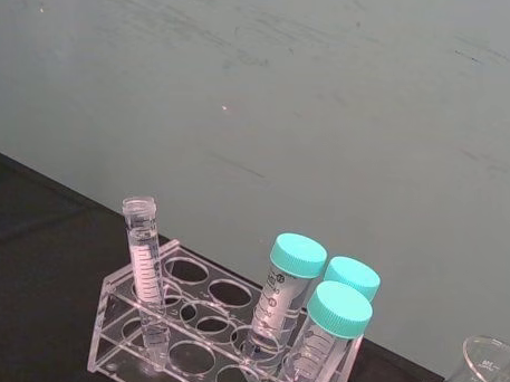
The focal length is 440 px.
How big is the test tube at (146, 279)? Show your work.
Actual span ≈ 10.9 cm
Endpoints: (138, 197), (156, 369)
Span in the image = sqrt((156 - 138)^2 + (369 - 197)^2) = 173 px
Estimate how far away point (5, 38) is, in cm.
82.6
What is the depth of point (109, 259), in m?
0.393
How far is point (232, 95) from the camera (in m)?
0.745
